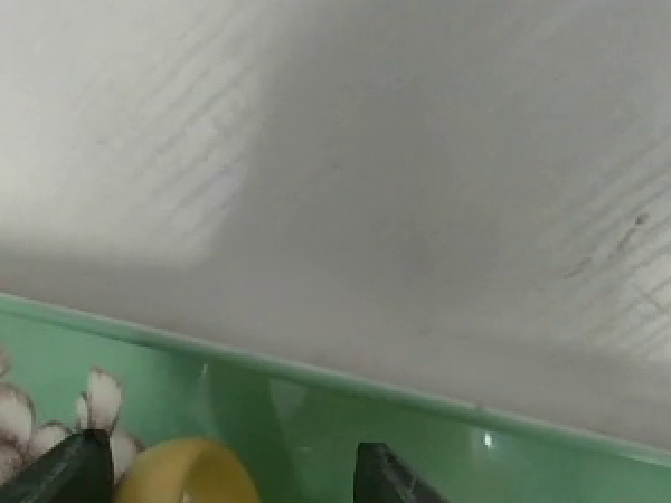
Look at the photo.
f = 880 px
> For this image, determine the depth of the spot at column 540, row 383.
6.2 in
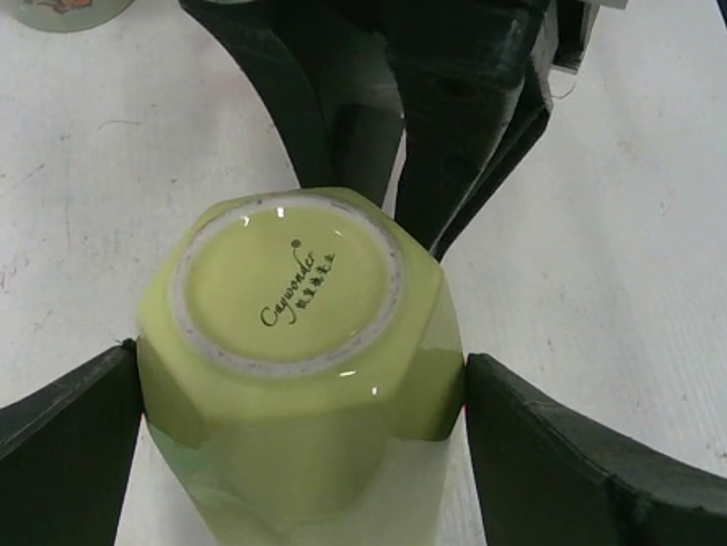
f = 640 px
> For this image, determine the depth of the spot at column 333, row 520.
5.1 in
